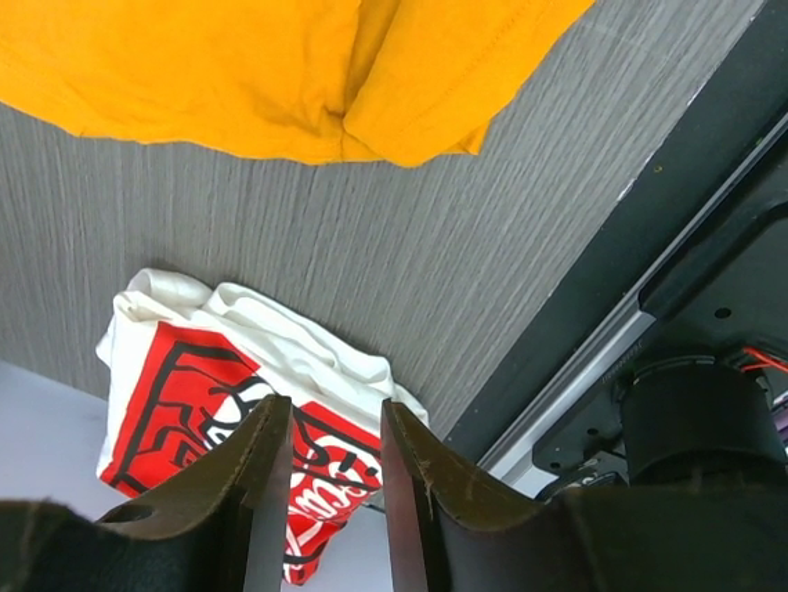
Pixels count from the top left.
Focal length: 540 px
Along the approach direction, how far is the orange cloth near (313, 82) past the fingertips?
Around 5.6 inches
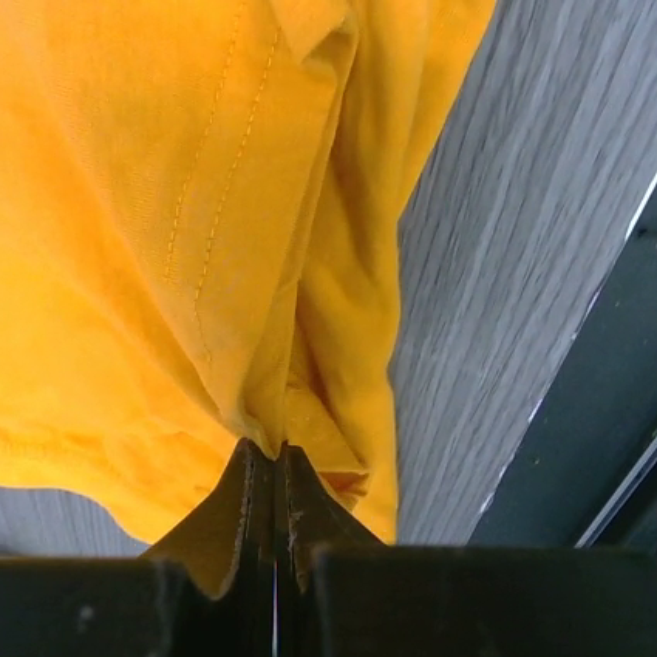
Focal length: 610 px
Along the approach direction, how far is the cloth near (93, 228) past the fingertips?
Around 1.9 inches
